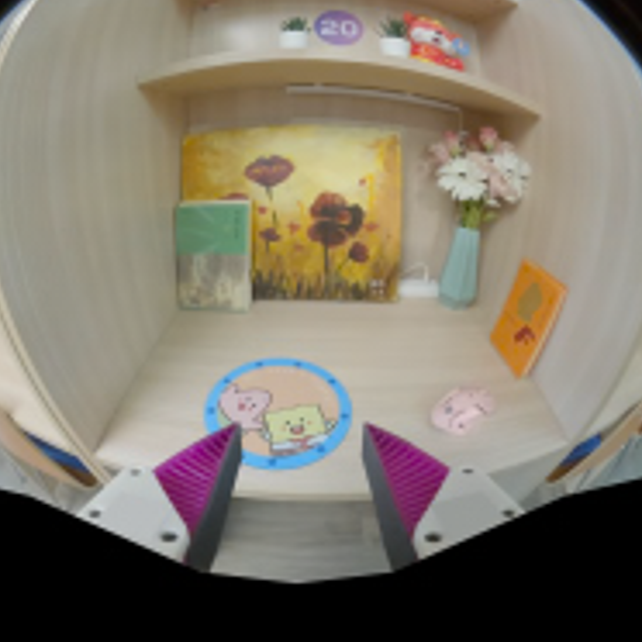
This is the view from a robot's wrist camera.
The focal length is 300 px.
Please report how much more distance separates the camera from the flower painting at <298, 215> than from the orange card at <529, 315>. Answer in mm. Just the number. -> 168
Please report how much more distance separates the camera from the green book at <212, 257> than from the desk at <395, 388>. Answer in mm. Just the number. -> 139
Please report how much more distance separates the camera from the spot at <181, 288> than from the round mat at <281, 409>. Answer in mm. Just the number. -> 209
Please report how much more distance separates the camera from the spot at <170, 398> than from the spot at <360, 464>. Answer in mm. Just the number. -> 69
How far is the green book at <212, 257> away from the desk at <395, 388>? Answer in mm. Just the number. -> 452
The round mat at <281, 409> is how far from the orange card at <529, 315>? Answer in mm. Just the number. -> 464
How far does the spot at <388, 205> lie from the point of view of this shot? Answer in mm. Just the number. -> 615
